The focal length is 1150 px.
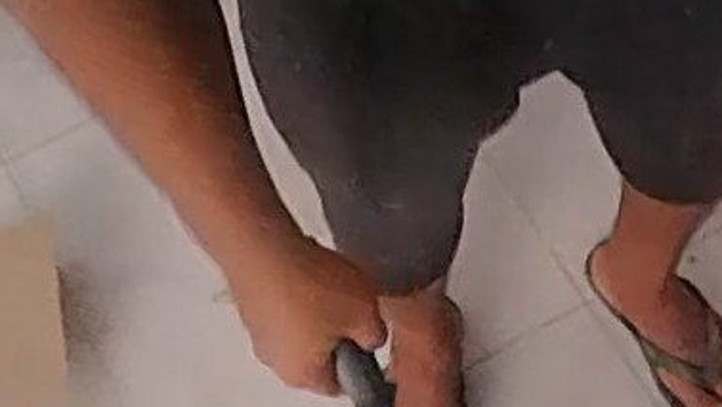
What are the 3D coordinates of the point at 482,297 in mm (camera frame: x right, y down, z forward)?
(139, 107, 1303)

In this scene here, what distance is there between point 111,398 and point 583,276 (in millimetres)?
598

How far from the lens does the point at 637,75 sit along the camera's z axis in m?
1.042

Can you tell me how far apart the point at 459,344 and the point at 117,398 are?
1.470 feet

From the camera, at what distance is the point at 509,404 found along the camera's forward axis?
126.8 cm

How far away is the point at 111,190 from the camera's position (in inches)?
59.72

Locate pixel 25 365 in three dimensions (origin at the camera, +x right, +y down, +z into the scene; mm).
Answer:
(-408, 199, 1418)

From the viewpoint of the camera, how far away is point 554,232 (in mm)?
1340

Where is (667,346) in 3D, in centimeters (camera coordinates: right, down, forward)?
(33.1, 15.4, 122.0)

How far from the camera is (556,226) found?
52.78 inches

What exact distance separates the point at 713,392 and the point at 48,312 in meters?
0.810

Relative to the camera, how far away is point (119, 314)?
146.4 cm

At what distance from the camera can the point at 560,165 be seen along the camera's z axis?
4.448 feet

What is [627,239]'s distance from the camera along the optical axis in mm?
1154

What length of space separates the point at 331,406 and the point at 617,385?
33.2 centimetres

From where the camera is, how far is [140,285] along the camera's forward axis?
148.8 centimetres
